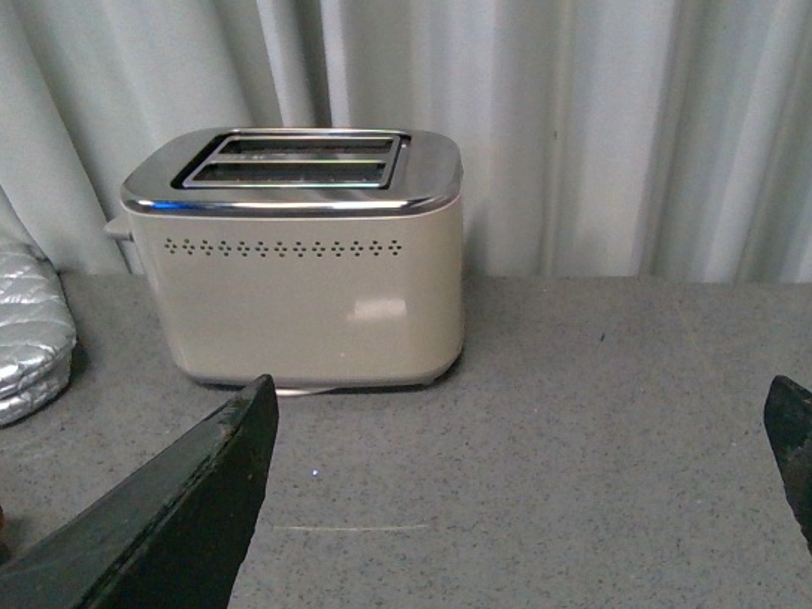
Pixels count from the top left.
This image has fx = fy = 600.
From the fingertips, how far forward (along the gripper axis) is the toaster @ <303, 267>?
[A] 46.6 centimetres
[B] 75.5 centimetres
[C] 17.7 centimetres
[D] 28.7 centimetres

D

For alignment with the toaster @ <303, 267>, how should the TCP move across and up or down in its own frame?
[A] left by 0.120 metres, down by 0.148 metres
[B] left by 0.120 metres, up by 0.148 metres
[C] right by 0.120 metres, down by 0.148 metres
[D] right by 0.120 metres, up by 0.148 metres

A

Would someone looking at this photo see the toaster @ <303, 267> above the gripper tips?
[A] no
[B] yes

B

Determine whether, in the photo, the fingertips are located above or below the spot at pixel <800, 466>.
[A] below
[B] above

B

